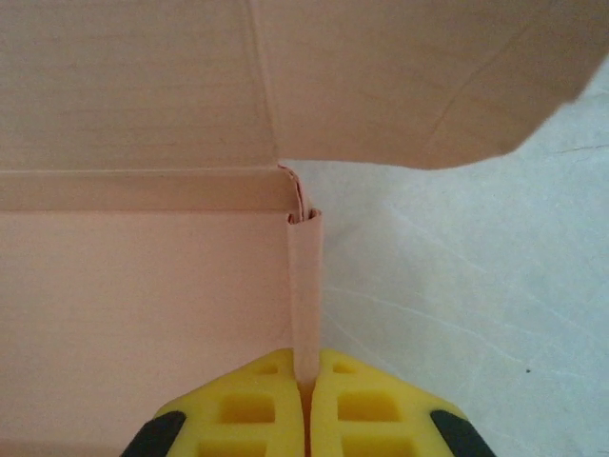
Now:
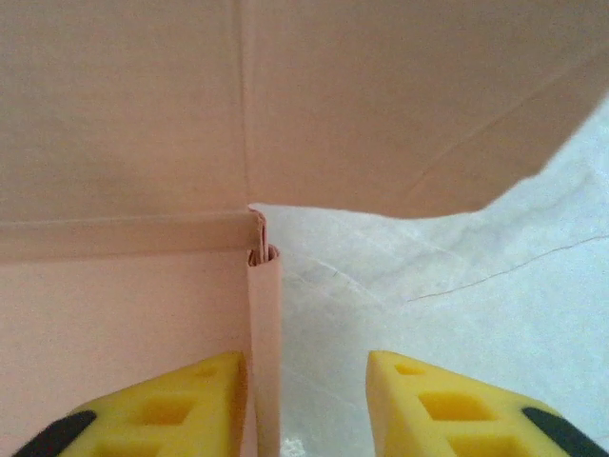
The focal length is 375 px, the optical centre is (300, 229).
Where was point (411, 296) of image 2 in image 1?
[559, 148]
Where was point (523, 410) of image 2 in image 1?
on the gripper
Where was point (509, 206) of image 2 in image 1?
out of view
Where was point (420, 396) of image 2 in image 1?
on the gripper
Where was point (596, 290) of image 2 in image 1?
out of view
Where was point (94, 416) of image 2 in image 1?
on the gripper
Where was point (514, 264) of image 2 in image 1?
out of view
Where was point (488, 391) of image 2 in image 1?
on the gripper
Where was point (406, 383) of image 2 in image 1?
on the gripper
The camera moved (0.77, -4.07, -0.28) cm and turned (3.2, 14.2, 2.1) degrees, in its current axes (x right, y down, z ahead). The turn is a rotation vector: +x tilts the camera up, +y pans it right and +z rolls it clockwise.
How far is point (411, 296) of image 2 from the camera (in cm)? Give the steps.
Same point in image 1: (559, 148)
Lens distortion: small
With the camera's turn undone = (559, 148) rotated by (-3.2, -14.2, -2.1) degrees = (436, 172)
Parallax in y = 172 - 296 = -124 px
Pixels from centre = 172 - 229 = -57 px
Depth = (focal length * move down - pixels from centre * move ahead) / parallax = (375 * (-4.07) - (-57) * (-0.28)) / (-124) = (-1526.25 - 15.96) / (-124) = -1542.21 / (-124) = 12.4 cm
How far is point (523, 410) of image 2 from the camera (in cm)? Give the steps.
Same point in image 1: it moves with the camera, so can't triangulate
Depth by eye ≈ 6.2 cm
